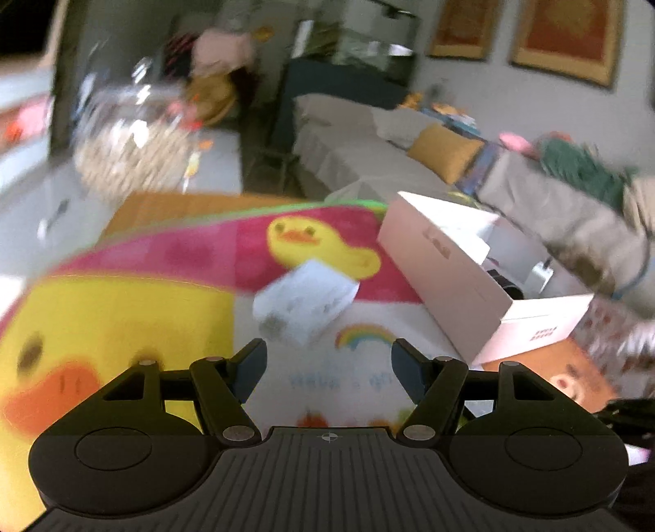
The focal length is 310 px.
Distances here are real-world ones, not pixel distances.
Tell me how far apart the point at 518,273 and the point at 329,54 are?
2.297m

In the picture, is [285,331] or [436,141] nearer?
[285,331]

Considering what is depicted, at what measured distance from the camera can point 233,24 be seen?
12.257ft

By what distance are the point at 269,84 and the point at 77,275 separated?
4161 millimetres

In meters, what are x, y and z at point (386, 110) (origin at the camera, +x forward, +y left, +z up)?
(1.966, -0.412, 1.145)

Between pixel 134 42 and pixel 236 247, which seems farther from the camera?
pixel 134 42

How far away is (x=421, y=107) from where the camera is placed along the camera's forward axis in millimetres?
1859

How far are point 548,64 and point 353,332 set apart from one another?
5.575 ft

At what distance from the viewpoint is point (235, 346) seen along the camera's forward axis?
0.184 m

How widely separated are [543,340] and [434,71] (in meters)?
2.290

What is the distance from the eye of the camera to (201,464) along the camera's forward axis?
0.048 meters

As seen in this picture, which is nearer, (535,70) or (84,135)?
(84,135)

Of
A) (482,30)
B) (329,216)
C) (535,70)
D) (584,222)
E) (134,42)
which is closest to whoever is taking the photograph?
(329,216)

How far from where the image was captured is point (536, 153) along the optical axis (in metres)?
0.984

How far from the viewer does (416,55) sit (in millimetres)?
2007

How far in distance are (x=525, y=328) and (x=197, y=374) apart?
0.244 meters

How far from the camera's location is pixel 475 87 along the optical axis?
59.10 inches

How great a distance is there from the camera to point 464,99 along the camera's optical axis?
1.601 m

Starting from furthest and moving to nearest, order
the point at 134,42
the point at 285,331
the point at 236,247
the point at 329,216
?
the point at 134,42 → the point at 329,216 → the point at 236,247 → the point at 285,331

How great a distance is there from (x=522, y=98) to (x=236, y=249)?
168.5 centimetres

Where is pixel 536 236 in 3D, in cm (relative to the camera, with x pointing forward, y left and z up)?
(94.4, -77.1, 12.5)

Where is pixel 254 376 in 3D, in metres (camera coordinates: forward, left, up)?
(0.114, 0.029, -0.042)

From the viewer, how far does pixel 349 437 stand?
60mm
